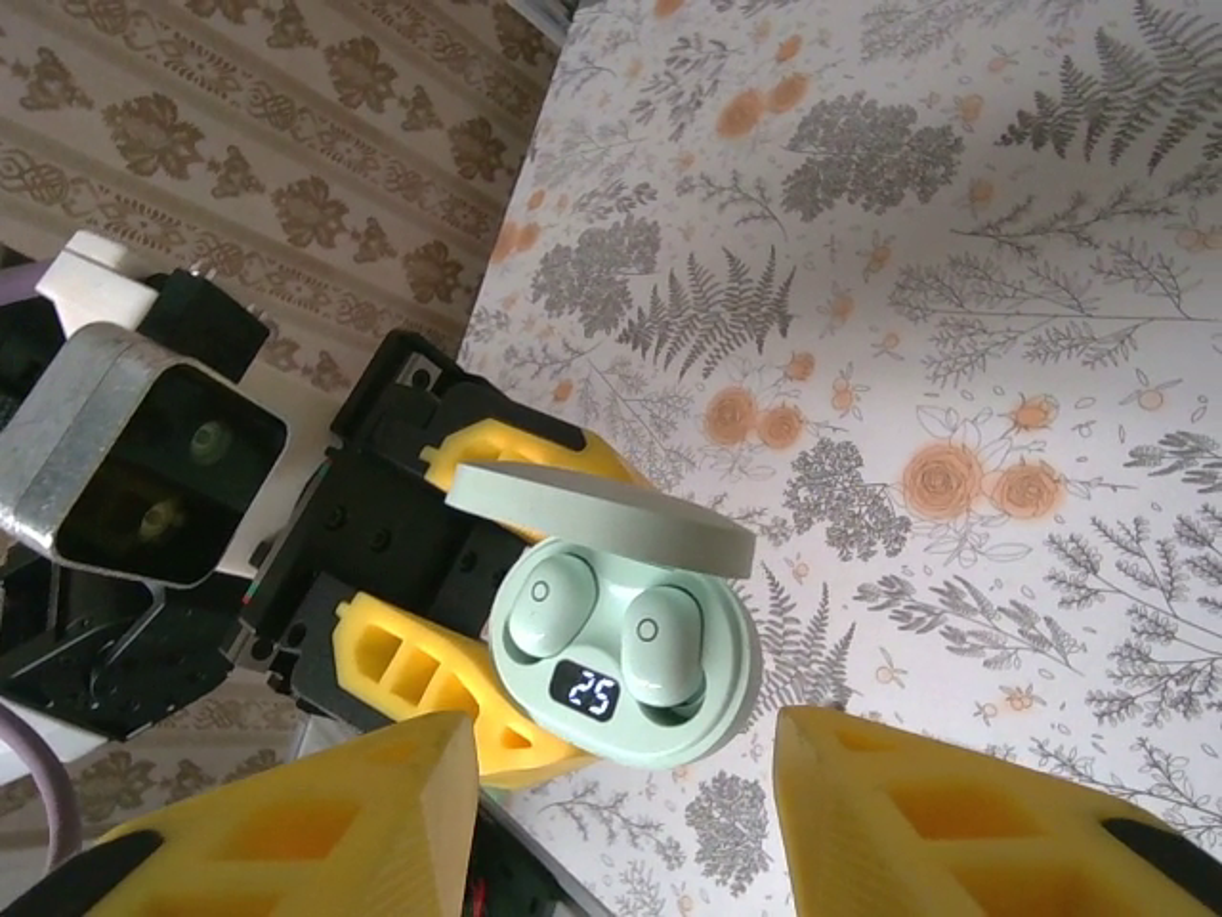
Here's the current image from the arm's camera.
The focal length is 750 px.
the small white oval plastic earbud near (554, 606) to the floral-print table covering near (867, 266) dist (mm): 375
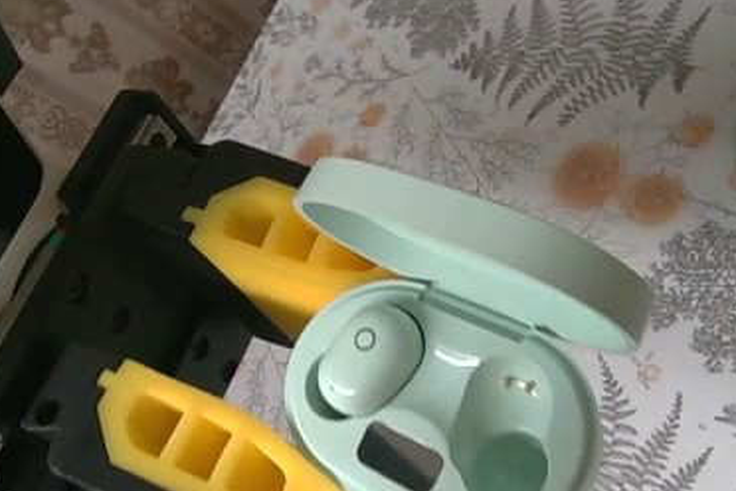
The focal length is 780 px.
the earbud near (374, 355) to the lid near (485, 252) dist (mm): 41
